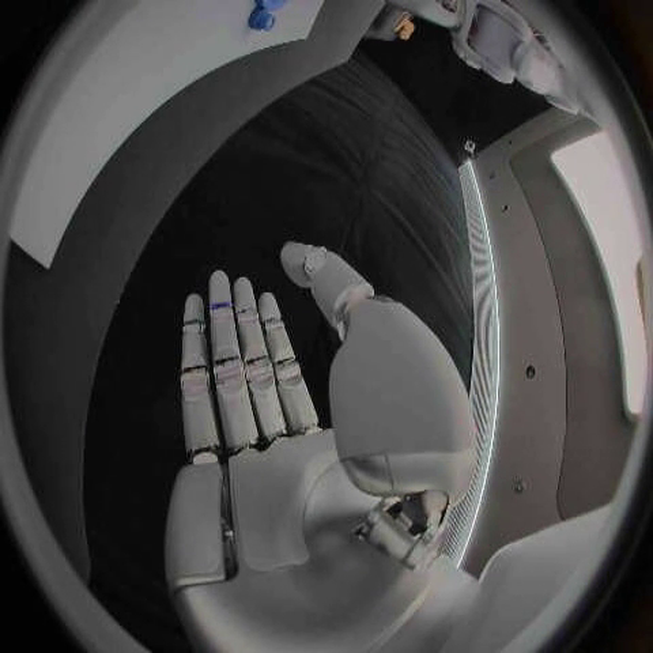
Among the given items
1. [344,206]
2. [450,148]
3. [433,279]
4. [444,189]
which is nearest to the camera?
[344,206]

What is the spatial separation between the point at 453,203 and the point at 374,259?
1692 millimetres

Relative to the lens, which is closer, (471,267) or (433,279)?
(433,279)

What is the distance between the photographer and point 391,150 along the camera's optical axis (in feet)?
3.529

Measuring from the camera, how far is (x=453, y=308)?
1.173 m

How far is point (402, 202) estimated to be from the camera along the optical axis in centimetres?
101.4

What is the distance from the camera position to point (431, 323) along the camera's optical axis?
0.985 metres

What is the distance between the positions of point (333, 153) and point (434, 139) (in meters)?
2.296

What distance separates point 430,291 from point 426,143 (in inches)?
66.82

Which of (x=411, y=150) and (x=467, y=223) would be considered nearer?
(x=411, y=150)

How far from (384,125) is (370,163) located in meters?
0.606

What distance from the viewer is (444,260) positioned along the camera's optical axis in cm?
119.6

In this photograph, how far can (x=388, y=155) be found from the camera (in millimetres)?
1037

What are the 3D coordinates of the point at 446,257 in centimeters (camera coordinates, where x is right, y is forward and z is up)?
(100.7, 123.1, 43.2)

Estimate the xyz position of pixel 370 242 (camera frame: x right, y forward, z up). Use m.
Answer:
(0.236, 0.818, 0.313)

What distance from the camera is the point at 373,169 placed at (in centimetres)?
92.0

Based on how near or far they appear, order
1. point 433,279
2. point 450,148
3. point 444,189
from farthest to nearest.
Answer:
point 450,148
point 444,189
point 433,279

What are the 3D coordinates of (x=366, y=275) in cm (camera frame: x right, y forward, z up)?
(20.0, 77.7, 17.4)

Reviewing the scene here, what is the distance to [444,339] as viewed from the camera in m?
1.038

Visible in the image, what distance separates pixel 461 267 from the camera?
138.1 centimetres

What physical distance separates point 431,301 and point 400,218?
0.452m

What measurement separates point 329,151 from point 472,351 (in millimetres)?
1676
